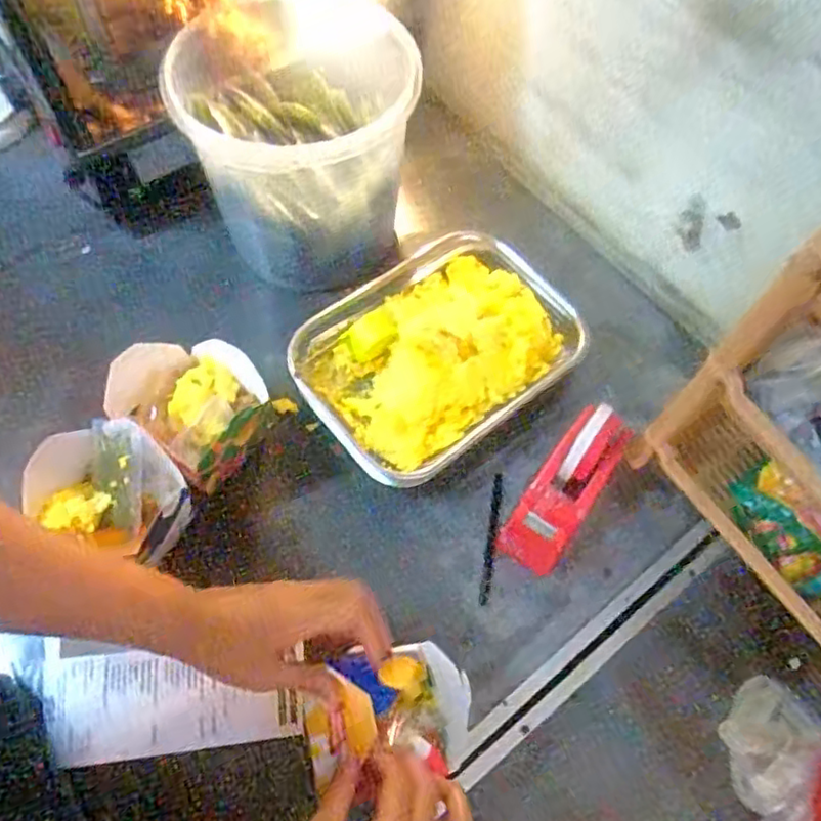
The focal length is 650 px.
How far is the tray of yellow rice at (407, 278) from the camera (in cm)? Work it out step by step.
Opposite edges: (328, 431), (536, 271)
True size across the line of sight: about 28.7 cm
Apparent size = sqrt((536 - 328)^2 + (431 - 271)^2) = 262 px
Distance = focal length * true size / apparent size = 650 * 28.7 / 262 = 71.2 cm
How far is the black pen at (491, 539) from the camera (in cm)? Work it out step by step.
Opposite edges: (500, 472), (483, 606)
True size across the line of sight: about 13.5 cm
Apparent size = sqrt((500 - 483)^2 + (606 - 472)^2) = 135 px
Distance = focal length * true size / apparent size = 650 * 13.5 / 135 = 65.0 cm
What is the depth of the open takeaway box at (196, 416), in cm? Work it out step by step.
Opposite edges: (114, 358), (243, 460)
True size across the line of sight: about 16.5 cm
Apparent size = sqrt((243 - 114)^2 + (460 - 358)^2) = 164 px
Distance = focal length * true size / apparent size = 650 * 16.5 / 164 = 65.4 cm
